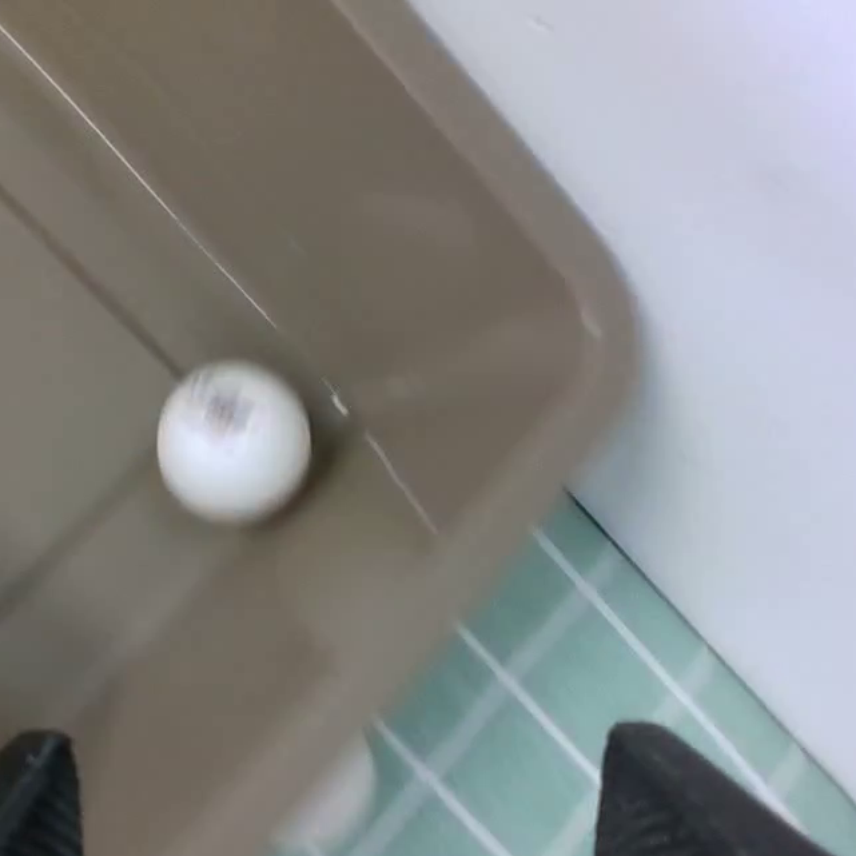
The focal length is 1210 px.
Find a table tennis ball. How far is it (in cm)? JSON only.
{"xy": [231, 422], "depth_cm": 31.7}
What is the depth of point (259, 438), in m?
0.318
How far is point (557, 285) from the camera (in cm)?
28.6
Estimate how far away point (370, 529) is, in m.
0.297
